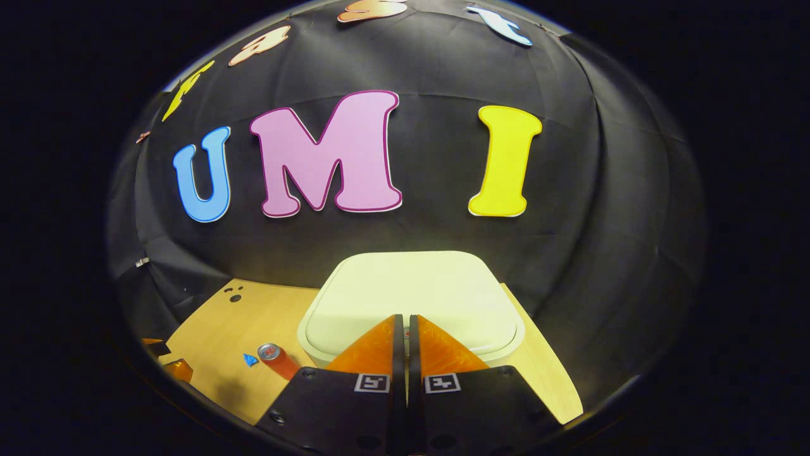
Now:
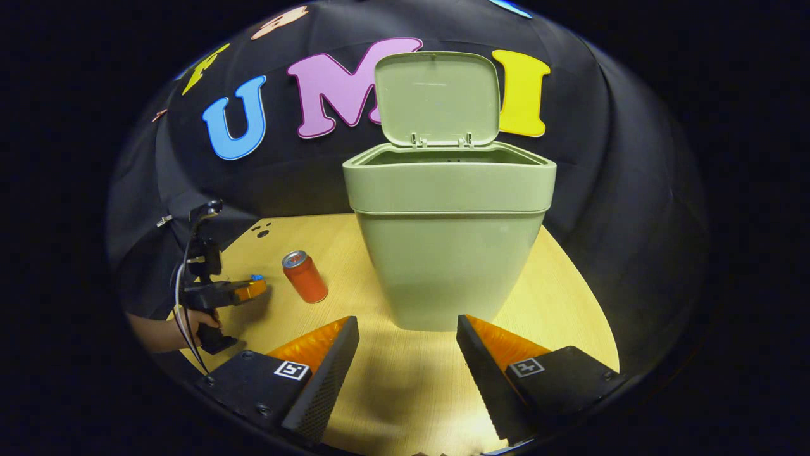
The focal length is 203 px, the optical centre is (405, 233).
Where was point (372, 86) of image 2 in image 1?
[338, 162]
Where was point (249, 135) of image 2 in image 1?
[215, 200]
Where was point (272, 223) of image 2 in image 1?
[244, 288]
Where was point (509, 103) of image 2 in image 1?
[490, 181]
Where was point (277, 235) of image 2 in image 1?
[249, 304]
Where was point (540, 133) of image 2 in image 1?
[520, 211]
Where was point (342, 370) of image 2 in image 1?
on the gripper
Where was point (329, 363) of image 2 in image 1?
on the gripper
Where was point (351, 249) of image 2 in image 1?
hidden
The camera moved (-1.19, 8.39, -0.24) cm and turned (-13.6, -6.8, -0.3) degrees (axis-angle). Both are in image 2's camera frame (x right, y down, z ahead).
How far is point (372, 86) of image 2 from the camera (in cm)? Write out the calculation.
Match in image 1: (338, 162)
Lens distortion: too large to triangulate
Depth by eye ~ 22.2 cm
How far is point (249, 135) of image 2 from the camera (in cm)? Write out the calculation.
Match in image 1: (215, 200)
Lens distortion: too large to triangulate
Depth by eye ~ 27.0 cm
